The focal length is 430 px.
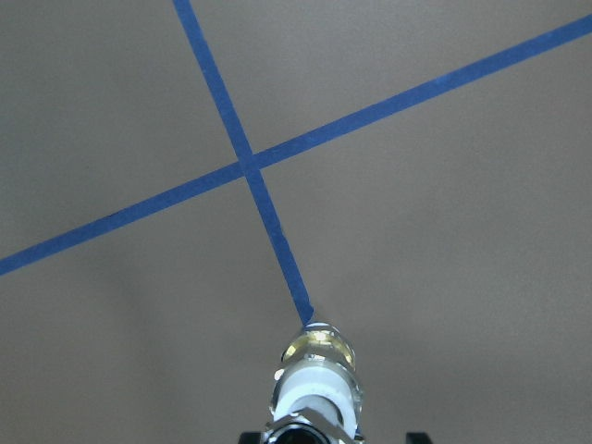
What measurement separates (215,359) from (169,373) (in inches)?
1.24

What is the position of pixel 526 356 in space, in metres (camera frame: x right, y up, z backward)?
(0.137, -0.081, -0.253)

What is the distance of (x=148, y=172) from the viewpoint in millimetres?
272

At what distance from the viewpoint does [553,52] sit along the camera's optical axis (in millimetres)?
248

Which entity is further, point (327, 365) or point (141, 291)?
point (141, 291)

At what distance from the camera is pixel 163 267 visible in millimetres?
273

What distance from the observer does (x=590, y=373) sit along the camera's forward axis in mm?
250

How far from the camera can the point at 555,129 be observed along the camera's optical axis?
9.79 inches

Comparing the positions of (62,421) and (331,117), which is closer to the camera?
(331,117)

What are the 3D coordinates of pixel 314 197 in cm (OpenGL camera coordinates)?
(1.2, 1.4, -26.3)

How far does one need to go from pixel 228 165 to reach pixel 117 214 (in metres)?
0.080

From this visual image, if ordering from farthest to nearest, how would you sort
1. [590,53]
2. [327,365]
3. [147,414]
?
[147,414], [590,53], [327,365]

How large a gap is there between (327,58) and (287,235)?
11.1 cm

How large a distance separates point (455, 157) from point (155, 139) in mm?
186

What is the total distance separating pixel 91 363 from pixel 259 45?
231 mm

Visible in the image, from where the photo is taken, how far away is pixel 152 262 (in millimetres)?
273

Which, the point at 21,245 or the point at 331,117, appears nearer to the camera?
the point at 331,117

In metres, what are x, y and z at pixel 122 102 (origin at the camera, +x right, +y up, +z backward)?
(-0.111, 0.076, -0.273)

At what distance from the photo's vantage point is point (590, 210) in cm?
24.8

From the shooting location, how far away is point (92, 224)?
0.906ft

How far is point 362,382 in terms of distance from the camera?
0.862ft

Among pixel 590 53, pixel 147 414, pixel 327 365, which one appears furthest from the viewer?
pixel 147 414

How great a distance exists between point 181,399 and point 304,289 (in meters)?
0.107
